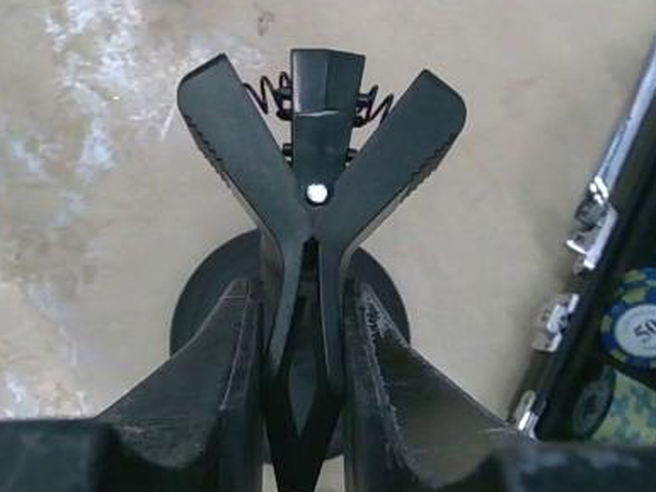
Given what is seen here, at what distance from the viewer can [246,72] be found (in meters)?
0.372

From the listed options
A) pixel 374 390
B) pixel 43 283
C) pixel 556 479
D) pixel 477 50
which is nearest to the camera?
pixel 556 479

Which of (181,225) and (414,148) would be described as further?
(181,225)

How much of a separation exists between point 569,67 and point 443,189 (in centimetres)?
9.4

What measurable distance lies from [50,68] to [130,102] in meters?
0.045

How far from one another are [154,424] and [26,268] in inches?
11.60

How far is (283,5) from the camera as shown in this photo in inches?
14.82

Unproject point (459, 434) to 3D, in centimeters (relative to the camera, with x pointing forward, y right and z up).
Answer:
(8.9, 1.5, -2.2)

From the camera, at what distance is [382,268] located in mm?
363

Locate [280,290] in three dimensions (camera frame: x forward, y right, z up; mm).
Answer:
(132, -9, -8)

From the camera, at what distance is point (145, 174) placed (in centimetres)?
36.4

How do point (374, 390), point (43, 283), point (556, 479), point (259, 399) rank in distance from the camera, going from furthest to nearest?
point (43, 283) > point (259, 399) > point (374, 390) > point (556, 479)

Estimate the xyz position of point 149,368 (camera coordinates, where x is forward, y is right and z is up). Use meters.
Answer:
(0.355, -0.086, -0.058)

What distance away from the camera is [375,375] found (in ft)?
0.350

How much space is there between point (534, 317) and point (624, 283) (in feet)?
0.154

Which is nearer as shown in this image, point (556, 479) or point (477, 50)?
point (556, 479)

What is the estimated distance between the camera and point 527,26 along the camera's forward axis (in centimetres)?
38.2

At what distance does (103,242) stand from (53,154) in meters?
0.051

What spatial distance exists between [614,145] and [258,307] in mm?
230

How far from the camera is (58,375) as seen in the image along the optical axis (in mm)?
352

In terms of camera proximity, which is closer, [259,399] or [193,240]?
[259,399]

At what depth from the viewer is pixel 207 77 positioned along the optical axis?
0.437ft

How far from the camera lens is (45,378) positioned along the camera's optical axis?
0.351 metres
